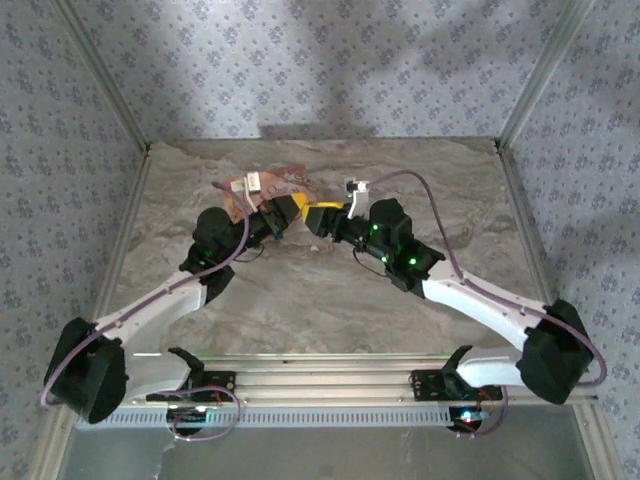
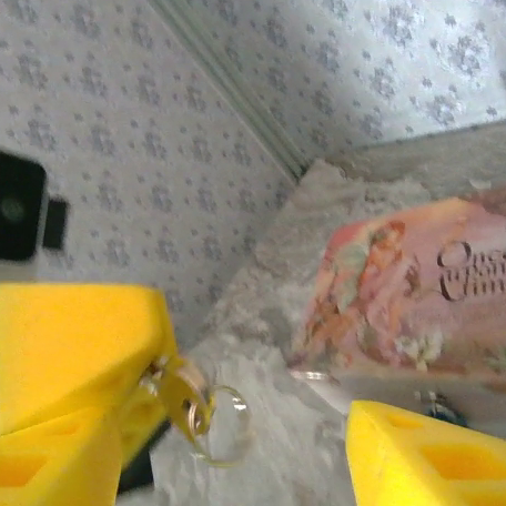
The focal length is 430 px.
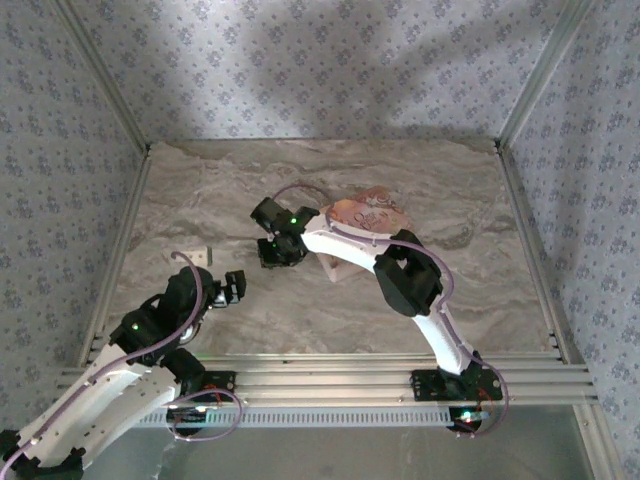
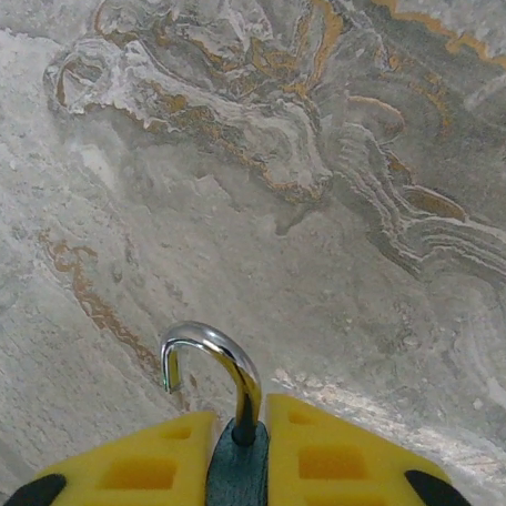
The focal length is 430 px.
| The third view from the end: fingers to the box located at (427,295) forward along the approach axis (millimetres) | 223 |
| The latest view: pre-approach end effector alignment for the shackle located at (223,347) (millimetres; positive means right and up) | [-2, +24] |
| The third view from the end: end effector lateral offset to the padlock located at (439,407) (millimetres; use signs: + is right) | +149 |
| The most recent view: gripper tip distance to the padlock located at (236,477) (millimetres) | 22 |
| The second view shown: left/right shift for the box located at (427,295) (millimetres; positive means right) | +155 |
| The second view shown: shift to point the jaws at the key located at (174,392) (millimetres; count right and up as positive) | [-14, +1] |
